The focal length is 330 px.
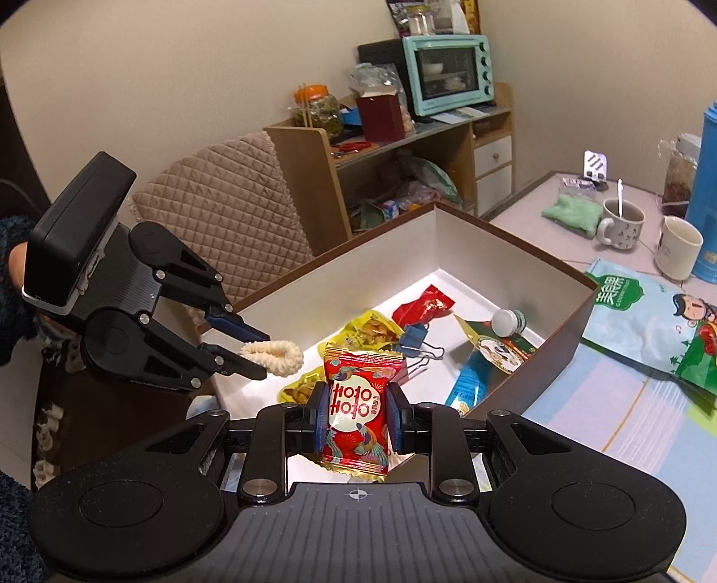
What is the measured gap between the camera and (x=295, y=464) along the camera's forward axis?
0.317 metres

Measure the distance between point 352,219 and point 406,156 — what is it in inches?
14.18

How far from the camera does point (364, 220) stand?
1128 mm

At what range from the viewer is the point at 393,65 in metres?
0.858

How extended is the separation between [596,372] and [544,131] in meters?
1.167

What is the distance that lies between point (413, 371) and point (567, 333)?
179 mm

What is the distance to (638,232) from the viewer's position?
40.5 cm

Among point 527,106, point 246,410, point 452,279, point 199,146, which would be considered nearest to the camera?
point 246,410

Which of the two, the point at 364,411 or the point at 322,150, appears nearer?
the point at 364,411

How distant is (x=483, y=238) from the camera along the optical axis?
37.7 cm

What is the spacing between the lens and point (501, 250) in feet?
1.179

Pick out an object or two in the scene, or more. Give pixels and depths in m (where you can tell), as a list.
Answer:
- blue thermos (710, 189)
- red candy packet (357, 414): 0.126 m

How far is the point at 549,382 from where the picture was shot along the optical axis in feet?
1.015

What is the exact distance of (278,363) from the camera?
0.257 meters

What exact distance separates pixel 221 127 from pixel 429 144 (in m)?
0.770

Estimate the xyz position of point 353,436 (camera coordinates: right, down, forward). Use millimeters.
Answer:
(-1, 48, 122)

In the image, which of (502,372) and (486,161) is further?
(486,161)

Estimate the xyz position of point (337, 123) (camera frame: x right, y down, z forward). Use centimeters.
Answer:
(-6.5, -61.9, 98.4)
